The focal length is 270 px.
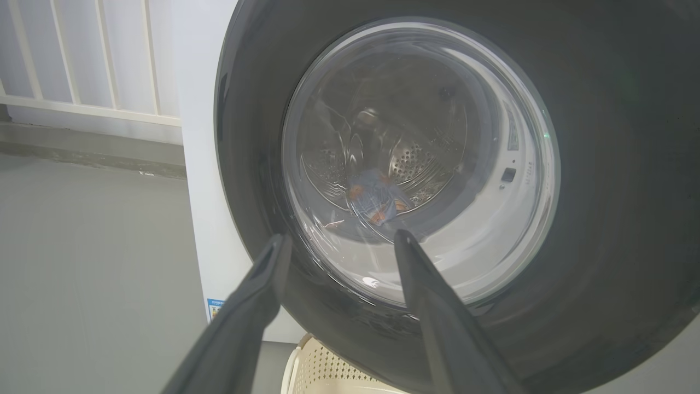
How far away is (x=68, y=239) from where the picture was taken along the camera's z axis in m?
0.753

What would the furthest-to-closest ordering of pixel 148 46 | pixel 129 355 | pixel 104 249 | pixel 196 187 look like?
pixel 148 46 → pixel 104 249 → pixel 129 355 → pixel 196 187

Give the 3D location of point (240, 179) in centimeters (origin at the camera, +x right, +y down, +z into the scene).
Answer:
(-15.5, -4.3, 36.6)

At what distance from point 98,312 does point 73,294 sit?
101 mm

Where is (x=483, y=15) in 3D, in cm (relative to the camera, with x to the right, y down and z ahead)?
(14.8, -22.3, 29.2)

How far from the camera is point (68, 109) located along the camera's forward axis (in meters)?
1.062

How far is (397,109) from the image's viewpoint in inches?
15.75

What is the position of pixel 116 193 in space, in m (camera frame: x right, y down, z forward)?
(-0.917, -0.069, 0.997)

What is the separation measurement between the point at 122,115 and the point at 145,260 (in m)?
0.778

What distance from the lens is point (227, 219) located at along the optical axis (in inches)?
16.96

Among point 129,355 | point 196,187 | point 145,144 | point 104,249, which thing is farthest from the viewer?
point 145,144

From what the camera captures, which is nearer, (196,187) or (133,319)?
(196,187)

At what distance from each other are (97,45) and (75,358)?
1143 mm

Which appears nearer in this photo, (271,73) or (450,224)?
(271,73)

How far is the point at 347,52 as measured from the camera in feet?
1.090

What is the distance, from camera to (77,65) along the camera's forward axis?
0.989 metres

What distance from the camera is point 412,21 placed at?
0.309 meters

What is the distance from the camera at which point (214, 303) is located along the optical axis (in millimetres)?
513

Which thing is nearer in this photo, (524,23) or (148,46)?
(524,23)

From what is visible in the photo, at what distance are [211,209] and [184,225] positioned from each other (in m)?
0.591

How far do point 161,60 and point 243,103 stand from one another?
1.043 metres

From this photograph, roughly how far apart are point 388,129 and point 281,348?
1.655ft

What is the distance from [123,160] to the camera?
1.111 m
